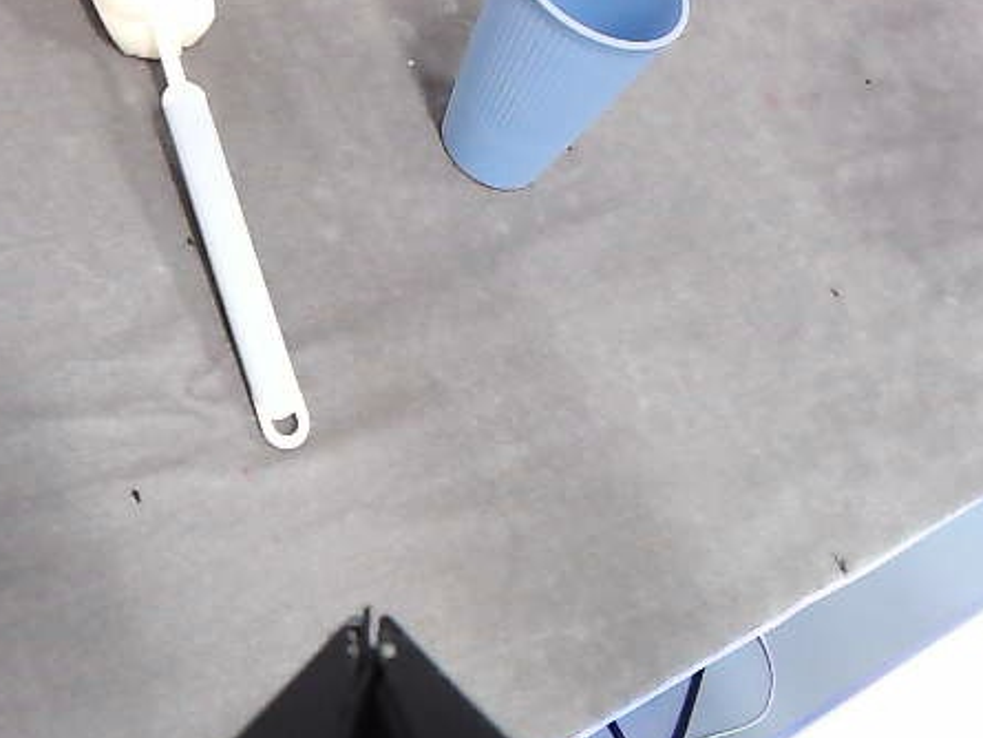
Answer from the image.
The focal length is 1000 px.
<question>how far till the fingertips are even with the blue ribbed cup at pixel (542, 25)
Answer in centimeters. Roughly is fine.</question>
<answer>32</answer>
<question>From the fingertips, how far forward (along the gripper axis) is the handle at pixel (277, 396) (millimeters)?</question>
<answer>262</answer>
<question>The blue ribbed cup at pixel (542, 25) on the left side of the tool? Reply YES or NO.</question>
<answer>NO</answer>
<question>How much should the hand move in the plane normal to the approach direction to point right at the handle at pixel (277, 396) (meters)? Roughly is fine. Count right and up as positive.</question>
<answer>-0.04, -0.05</answer>
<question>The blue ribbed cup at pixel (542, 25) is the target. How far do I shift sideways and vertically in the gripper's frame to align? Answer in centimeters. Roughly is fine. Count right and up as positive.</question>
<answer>7, 9</answer>
